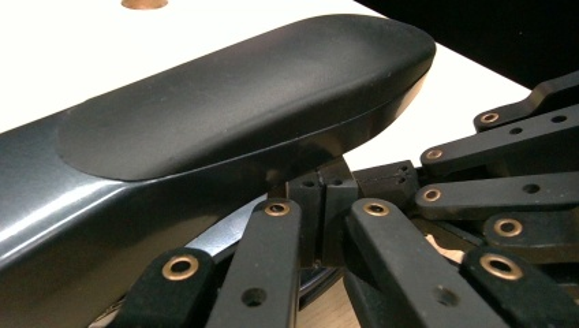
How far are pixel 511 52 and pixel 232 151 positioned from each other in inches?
38.59

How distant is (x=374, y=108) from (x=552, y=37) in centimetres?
92.1

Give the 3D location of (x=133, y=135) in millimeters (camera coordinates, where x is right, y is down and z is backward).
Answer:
(-32, -6, -60)

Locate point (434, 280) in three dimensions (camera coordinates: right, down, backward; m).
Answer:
(0.023, 0.019, -0.047)

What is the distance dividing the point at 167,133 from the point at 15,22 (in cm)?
32.6

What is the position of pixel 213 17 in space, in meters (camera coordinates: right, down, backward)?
(-0.082, -0.158, -0.318)

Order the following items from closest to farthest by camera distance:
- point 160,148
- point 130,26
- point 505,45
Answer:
point 160,148 → point 130,26 → point 505,45

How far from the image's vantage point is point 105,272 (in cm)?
5.9

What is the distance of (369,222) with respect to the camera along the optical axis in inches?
2.46

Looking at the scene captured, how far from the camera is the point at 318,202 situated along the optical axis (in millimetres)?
77

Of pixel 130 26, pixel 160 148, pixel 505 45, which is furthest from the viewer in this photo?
pixel 505 45

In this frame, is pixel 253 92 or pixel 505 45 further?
pixel 505 45

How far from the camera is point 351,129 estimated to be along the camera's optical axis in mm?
72

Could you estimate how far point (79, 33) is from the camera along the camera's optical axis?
10.41 inches

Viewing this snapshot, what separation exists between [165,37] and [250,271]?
11.19 inches

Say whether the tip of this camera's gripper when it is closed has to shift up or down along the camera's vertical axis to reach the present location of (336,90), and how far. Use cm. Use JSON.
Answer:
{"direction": "up", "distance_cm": 1.8}

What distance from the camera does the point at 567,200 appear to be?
0.216 ft

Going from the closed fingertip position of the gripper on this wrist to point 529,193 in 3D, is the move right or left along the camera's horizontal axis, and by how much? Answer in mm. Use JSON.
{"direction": "right", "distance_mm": 50}

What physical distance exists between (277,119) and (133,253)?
0.041m

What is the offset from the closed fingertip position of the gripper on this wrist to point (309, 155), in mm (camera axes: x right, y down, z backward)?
(-5, -4, 44)

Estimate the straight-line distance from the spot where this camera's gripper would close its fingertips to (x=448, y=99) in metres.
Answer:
0.190

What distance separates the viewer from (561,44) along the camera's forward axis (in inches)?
27.41

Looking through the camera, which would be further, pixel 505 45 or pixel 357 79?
pixel 505 45

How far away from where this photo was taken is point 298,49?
0.076 meters

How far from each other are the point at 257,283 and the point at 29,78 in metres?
0.259

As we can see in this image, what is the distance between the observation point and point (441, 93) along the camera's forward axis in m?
0.250
